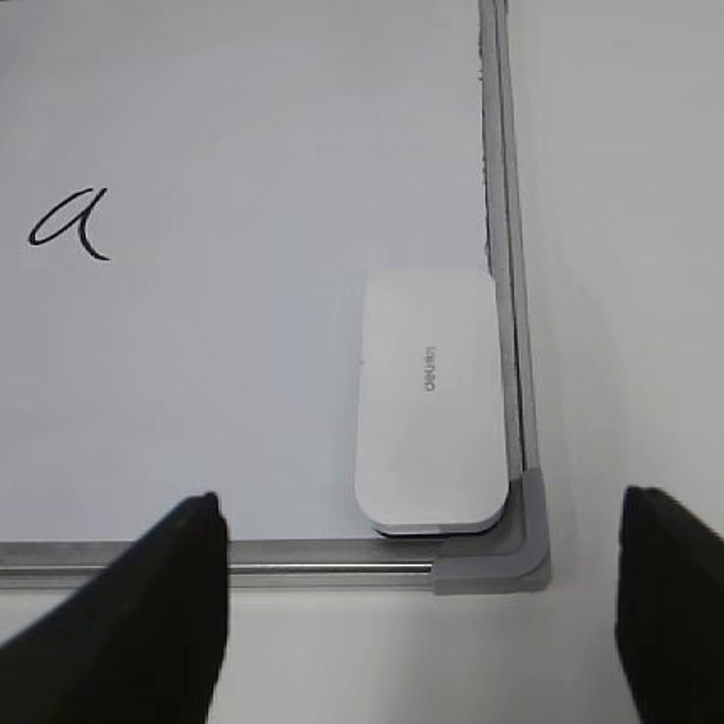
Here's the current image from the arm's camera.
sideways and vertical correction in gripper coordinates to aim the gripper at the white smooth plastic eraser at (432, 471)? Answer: Right by 0.8 centimeters, down by 9.8 centimeters
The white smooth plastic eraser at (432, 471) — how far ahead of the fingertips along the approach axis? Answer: Roughly 18.1 centimeters
